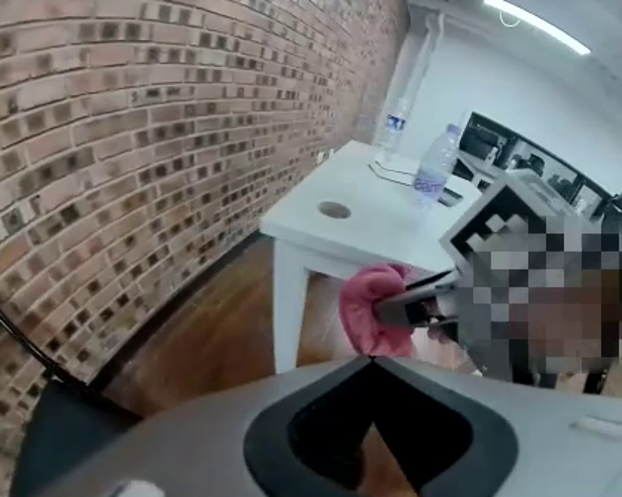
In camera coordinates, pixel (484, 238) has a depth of 11 centimetres.
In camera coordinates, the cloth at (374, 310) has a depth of 23 centimetres.
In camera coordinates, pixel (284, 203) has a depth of 38 centimetres.
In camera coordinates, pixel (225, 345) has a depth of 94 centimetres.
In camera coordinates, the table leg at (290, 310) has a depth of 46 centimetres.
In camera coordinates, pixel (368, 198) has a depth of 46 centimetres.
